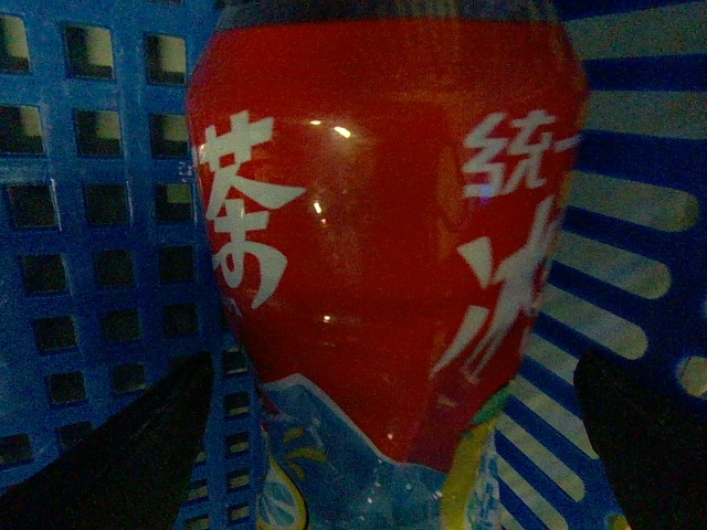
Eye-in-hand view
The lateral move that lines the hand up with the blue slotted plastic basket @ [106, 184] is 6 centimeters to the left.
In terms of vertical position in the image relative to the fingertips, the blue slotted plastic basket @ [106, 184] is further up.
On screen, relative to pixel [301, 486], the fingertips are higher.
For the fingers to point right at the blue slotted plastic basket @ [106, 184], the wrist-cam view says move up.
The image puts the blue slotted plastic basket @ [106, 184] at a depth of 9 centimeters.
